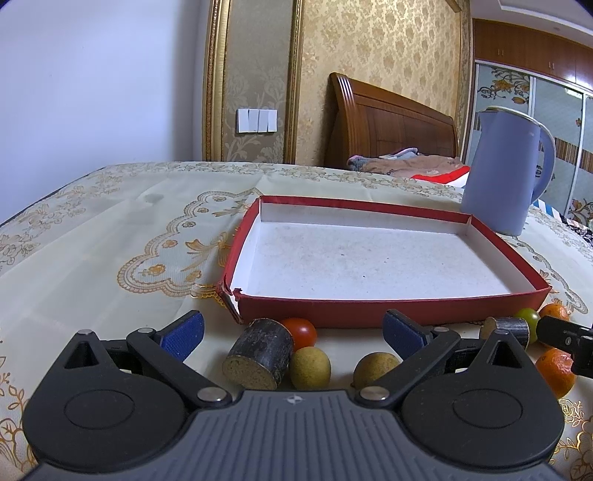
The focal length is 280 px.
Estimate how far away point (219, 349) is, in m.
0.17
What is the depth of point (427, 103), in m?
1.83
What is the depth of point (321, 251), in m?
0.30
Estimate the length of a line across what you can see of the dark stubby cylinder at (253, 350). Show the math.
True span ≈ 3.2 cm
Edges: (235, 341), (287, 368)
Span in the image = sqrt((287 - 235)^2 + (368 - 341)^2) = 59 px
